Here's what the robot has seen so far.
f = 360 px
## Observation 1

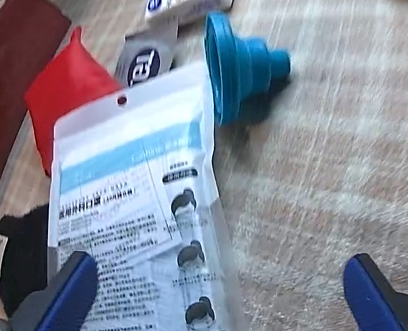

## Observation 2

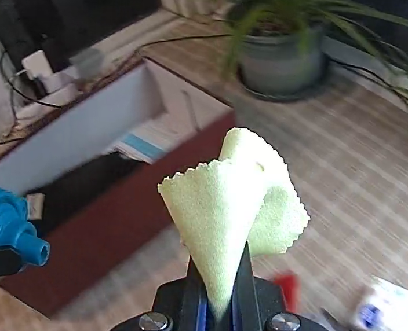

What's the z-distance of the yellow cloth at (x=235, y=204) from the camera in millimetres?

116 millimeters

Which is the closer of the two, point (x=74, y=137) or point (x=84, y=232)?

point (x=84, y=232)

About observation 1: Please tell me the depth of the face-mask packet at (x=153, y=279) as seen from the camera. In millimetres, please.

187 millimeters

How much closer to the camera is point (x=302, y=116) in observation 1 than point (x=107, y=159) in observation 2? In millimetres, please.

273 millimeters

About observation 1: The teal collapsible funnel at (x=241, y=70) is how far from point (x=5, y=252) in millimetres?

272 millimeters

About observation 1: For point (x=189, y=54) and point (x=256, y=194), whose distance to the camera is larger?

point (x=189, y=54)

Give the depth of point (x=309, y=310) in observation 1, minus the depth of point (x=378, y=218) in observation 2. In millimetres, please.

-221 millimeters

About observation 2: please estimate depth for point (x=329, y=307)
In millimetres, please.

327 millimeters

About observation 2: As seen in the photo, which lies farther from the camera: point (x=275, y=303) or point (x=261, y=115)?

point (x=261, y=115)

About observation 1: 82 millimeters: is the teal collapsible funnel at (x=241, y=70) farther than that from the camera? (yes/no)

yes

